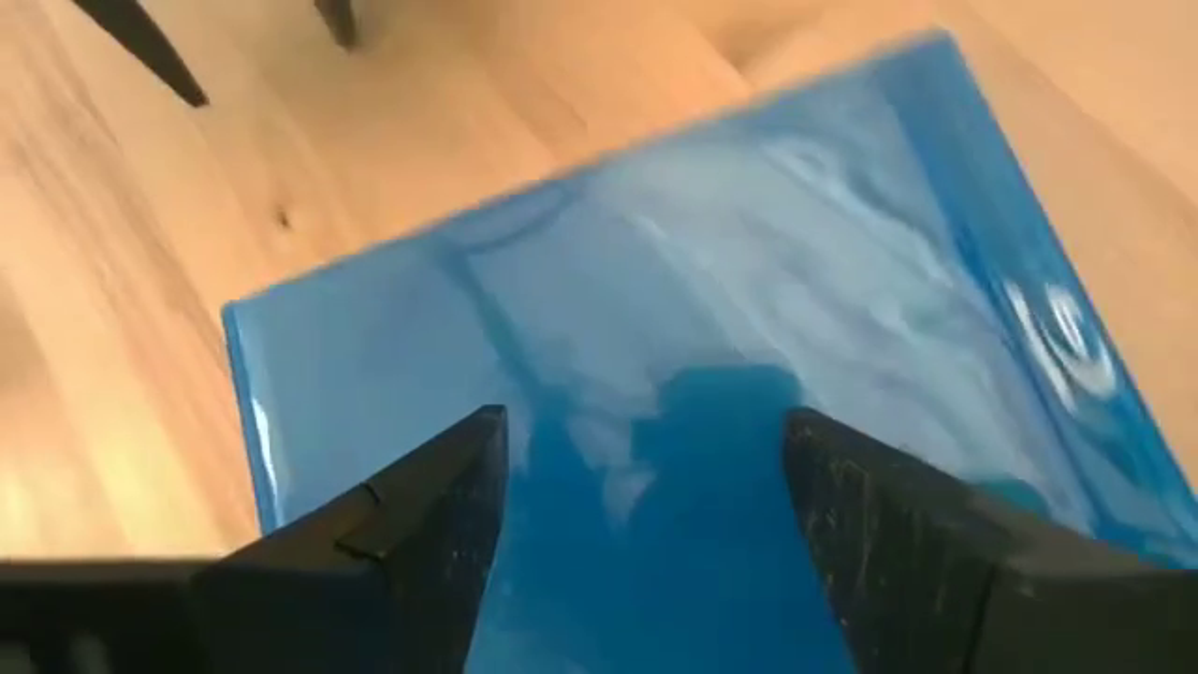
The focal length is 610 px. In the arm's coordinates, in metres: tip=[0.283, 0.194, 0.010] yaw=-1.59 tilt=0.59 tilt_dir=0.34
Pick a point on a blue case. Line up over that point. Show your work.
Blue case: pixel (618, 403)
Spot straight below the gripper: (671, 441)
Gap right in the picture ~ -0.012 m
Gap up in the picture ~ 0.008 m
Picture right, in the arm's axes = (cos(yaw), sin(yaw)) = (cos(-1.59), sin(-1.59)) = (-0.019, -1.000)
Picture up, in the arm's axes = (-sin(yaw), cos(yaw)) = (1.000, -0.019)
Move = gap right * picture right + gap up * picture up = -0.012 * (-0.019, -1.000) + 0.008 * (1.000, -0.019) = (0.008, 0.012) m
New position = tip + move = (0.283, 0.194) + (0.008, 0.012) = (0.291, 0.206) m
Length of the move = sqrt(0.008**2 + 0.012**2) = 0.014 m
Lined up already (within 0.02 m)? 0.014 < 0.02, so yes
